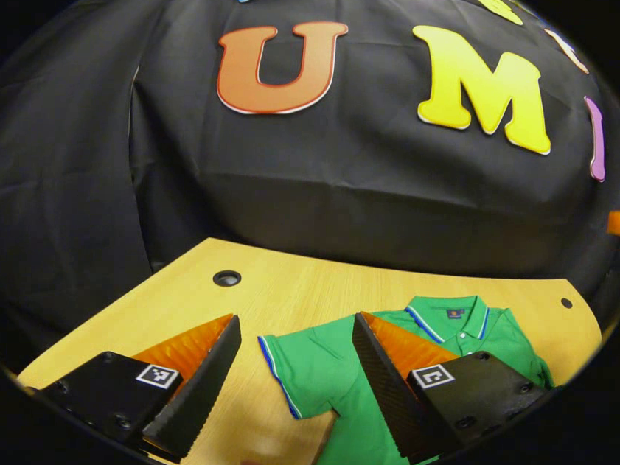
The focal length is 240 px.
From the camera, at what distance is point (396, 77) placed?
0.338 metres

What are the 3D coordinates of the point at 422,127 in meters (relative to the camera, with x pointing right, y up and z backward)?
(0.209, 0.213, -0.355)

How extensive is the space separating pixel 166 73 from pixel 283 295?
0.641m

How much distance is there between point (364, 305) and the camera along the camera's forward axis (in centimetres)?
35.1

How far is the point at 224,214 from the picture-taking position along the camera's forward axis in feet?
1.702

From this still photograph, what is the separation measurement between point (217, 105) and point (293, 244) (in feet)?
1.290

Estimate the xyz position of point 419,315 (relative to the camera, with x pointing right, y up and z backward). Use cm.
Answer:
(16.8, -14.5, -31.3)

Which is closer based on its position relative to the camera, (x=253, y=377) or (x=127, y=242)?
(x=253, y=377)

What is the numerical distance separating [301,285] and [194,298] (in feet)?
0.588

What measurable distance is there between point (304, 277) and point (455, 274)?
34.2 centimetres

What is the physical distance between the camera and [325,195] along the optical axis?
44.0 centimetres

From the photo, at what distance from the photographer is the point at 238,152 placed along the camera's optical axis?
0.442 metres

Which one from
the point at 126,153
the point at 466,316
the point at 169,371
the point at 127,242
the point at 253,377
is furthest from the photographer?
the point at 127,242

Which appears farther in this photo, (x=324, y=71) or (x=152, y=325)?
(x=324, y=71)

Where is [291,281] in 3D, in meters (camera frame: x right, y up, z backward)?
(-0.032, -0.097, -0.402)

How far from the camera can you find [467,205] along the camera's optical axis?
374mm

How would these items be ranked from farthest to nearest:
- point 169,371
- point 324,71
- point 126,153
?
1. point 126,153
2. point 324,71
3. point 169,371

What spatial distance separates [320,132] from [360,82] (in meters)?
0.145

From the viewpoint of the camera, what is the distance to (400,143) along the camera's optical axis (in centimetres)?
37.5

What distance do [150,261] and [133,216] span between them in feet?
0.573

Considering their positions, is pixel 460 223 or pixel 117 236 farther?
pixel 117 236

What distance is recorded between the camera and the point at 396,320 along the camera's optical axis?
308 mm

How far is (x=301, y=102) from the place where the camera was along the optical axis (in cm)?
39.2
